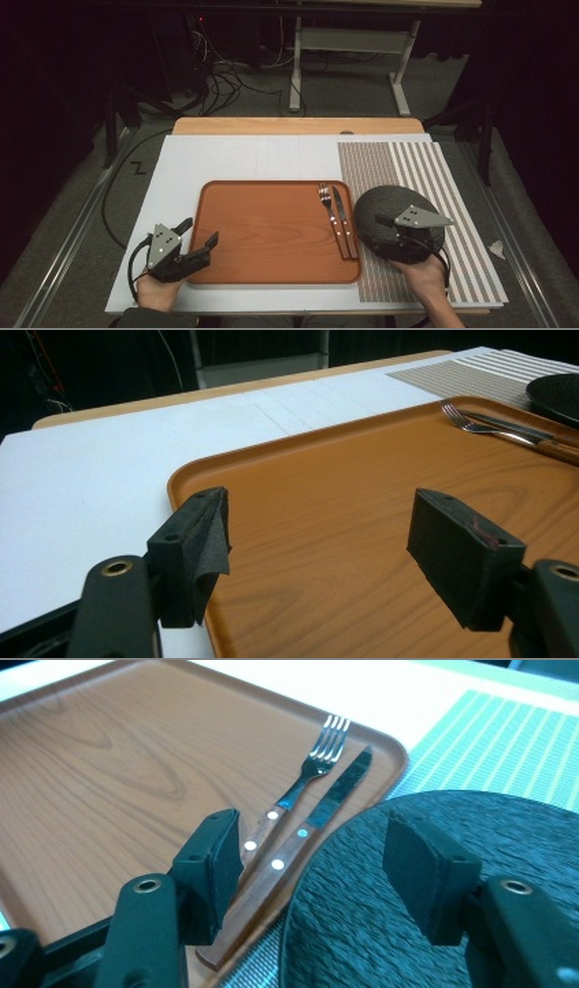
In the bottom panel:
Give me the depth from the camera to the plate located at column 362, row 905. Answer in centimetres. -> 14.9cm.
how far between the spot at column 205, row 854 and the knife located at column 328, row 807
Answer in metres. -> 0.138m.
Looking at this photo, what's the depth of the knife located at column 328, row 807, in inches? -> 8.0in.
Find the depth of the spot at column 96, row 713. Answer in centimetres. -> 30.9cm.
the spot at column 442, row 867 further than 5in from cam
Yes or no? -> No.
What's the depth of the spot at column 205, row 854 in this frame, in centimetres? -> 7.5cm.
